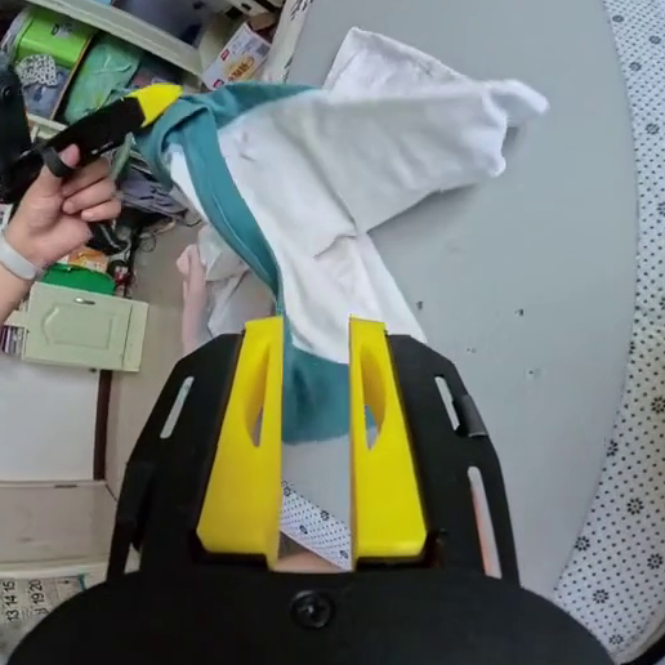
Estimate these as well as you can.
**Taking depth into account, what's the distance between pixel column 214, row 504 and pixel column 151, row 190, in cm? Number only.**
202

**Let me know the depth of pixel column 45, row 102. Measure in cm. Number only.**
138

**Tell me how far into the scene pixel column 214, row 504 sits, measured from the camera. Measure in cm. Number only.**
6

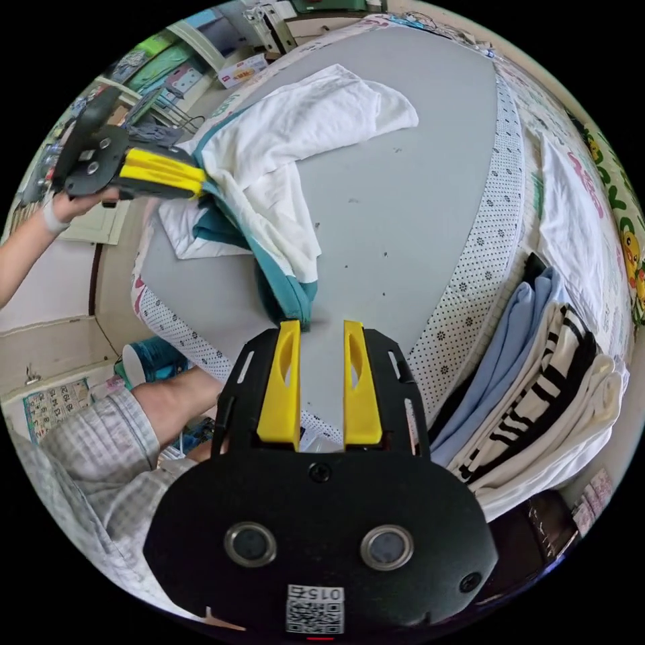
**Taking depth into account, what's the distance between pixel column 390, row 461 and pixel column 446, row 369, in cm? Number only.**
23

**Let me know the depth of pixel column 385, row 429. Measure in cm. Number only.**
6

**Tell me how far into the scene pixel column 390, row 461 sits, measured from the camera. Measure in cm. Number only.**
5

